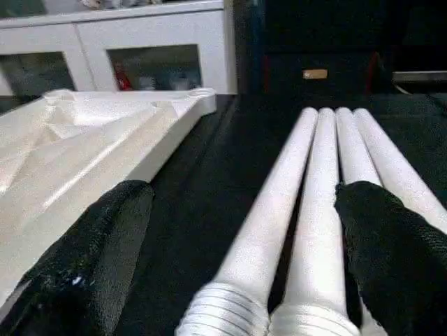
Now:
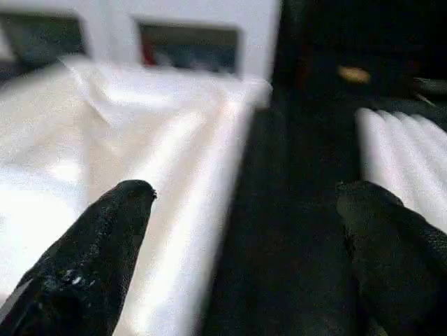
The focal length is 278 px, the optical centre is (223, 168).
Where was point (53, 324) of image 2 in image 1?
on the gripper
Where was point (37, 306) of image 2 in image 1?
on the gripper
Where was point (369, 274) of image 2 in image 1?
on the gripper
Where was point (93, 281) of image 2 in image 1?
on the gripper
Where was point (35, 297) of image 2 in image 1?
on the gripper
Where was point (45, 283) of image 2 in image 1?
on the gripper
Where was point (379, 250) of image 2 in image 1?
on the gripper
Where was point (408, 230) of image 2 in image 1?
on the gripper
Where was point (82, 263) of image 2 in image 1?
on the gripper
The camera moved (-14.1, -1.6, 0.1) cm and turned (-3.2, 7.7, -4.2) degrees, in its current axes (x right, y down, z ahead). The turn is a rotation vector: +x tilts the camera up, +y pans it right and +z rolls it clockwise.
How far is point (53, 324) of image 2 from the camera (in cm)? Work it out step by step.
Match in image 1: it moves with the camera, so can't triangulate
Depth ≈ 5.5 cm
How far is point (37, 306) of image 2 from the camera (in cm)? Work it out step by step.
Match in image 1: it moves with the camera, so can't triangulate
Depth ≈ 5.3 cm
